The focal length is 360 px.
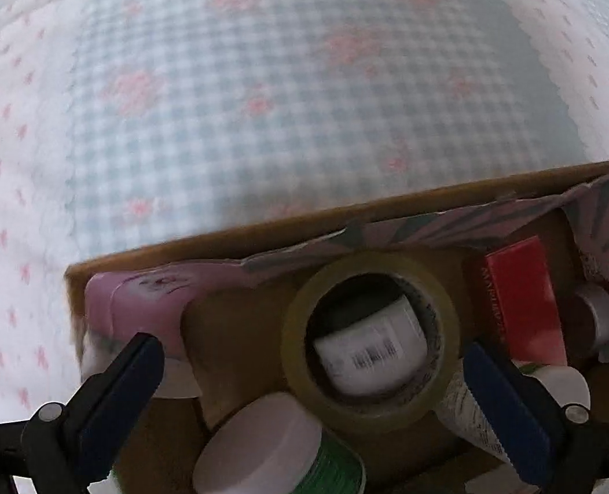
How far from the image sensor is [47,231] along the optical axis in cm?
20.1

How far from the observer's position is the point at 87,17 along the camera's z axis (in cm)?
24.6

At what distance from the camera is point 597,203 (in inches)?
7.13

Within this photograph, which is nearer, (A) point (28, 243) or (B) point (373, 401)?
(B) point (373, 401)

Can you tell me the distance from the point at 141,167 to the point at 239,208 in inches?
2.95

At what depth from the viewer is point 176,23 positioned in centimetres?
24.6

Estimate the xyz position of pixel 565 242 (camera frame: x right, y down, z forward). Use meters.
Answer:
(0.201, -0.003, 0.221)

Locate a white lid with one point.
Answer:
(280, 472)

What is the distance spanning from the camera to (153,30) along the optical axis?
0.798 feet

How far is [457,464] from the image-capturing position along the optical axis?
178 millimetres

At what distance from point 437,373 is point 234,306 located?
109 millimetres

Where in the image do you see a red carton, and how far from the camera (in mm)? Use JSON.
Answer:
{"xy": [523, 301], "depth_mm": 175}

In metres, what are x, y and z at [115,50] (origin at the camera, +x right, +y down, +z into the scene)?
(-0.161, -0.165, 0.237)

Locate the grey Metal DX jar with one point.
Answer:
[370,347]

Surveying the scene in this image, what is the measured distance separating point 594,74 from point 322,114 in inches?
14.06

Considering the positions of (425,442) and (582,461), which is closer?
(582,461)

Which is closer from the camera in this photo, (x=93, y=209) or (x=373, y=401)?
(x=373, y=401)

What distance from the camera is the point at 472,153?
23.6 cm

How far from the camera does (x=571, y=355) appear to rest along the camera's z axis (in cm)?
19.8

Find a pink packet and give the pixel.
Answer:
[136,295]

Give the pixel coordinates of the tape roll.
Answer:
(431, 404)

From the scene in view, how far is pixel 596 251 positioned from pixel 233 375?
26.2cm
